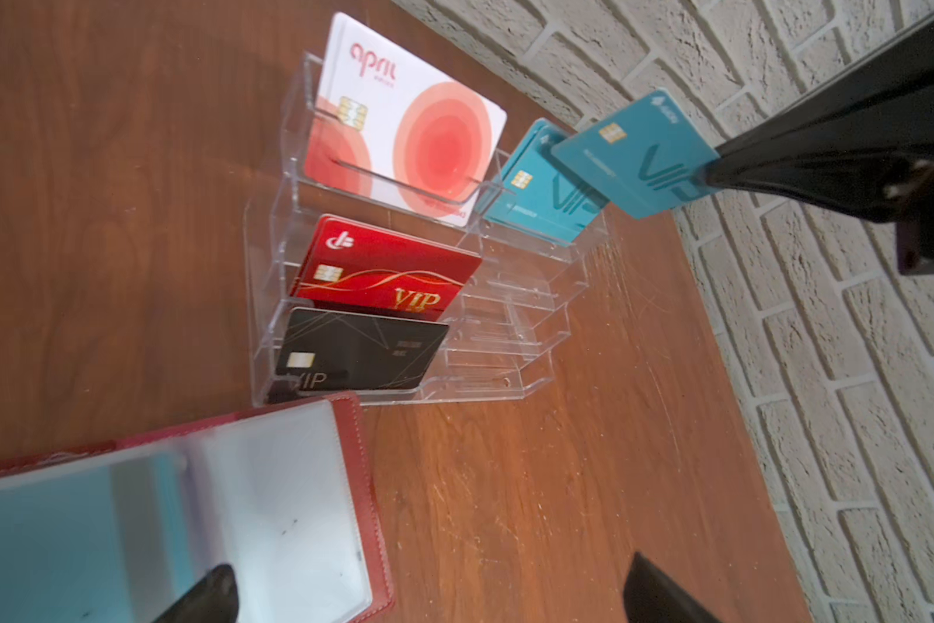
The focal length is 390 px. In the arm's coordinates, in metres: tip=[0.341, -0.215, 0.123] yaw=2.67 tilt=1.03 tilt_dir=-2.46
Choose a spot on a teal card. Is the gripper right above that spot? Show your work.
Teal card: at (633, 153)
Where the gripper would land: (299, 571)
Gap right in the picture: about 0.095 m
Gap up in the picture: about 0.166 m
Picture right, in the arm's axes = (cos(yaw), sin(yaw)) = (cos(2.67), sin(2.67)) = (-0.891, 0.454)
Picture up, in the arm's axes = (-sin(yaw), cos(yaw)) = (-0.454, -0.891)
Move = gap right * picture right + gap up * picture up = 0.095 * (-0.891, 0.454) + 0.166 * (-0.454, -0.891) = (-0.160, -0.105) m
Target = tip + move = (0.341, -0.215) + (-0.160, -0.105) = (0.181, -0.320) m
Length of the move = sqrt((-0.160)^2 + (-0.105)^2) = 0.191 m
Lined up (within 0.02 m)? 0.191 >= 0.02, so no
